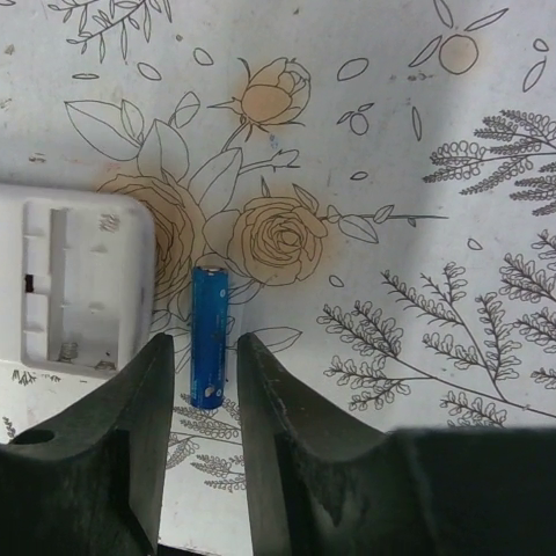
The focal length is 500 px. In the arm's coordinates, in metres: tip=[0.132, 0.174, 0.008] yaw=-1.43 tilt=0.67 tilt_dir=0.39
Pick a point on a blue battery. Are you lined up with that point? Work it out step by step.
Blue battery: pixel (211, 278)
Where the gripper would land if lowered vertically: (204, 345)
Gap right in the image ≈ 0.003 m
Gap up in the image ≈ 0.021 m
Image right, in the arm's axes = (cos(yaw), sin(yaw)) = (cos(-1.43), sin(-1.43)) = (0.140, -0.990)
Image up, in the arm's axes = (-sin(yaw), cos(yaw)) = (0.990, 0.140)
Move = gap right · image right + gap up · image up = 0.003 · (0.140, -0.990) + 0.021 · (0.990, 0.140) = (0.021, 0.000) m
Goal = tip + move = (0.132, 0.174) + (0.021, 0.000) = (0.153, 0.174) m
Distance to move = √(0.021² + 0.000²) = 0.021 m
Lined up (within 0.02 m)? 0.021 ≥ 0.02, so no
